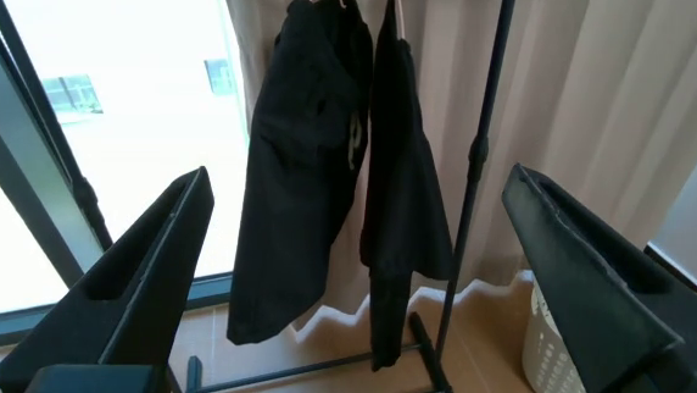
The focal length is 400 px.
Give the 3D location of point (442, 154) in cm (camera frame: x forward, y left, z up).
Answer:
(90.9, -21.4, 9.6)

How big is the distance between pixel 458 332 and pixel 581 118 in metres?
0.808

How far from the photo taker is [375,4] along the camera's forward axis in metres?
0.643

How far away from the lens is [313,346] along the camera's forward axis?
135.3 centimetres

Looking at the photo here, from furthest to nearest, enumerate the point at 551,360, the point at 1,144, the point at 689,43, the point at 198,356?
the point at 198,356 → the point at 551,360 → the point at 689,43 → the point at 1,144

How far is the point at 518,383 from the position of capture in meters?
1.229

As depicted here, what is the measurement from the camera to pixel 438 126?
84.6 cm

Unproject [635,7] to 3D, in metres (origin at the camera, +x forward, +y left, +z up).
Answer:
(0.784, -0.557, 0.366)

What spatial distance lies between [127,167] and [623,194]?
1.377m

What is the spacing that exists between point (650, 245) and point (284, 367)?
1250mm

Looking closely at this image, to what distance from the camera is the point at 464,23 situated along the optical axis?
2.359ft

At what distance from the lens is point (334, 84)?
21.67 inches

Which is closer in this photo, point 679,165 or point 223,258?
point 679,165

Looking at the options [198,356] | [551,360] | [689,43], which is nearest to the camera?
[689,43]

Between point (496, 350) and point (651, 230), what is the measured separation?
0.607m

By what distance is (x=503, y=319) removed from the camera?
1.424m

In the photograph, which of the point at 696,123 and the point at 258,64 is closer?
the point at 258,64

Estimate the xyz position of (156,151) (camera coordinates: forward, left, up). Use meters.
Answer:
(1.032, 0.514, 0.119)

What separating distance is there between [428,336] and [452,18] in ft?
3.354

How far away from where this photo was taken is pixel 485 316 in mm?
1435

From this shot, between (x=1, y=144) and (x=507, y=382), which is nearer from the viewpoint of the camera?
(x=1, y=144)

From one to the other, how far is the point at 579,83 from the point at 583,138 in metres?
0.159

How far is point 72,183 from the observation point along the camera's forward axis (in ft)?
2.462
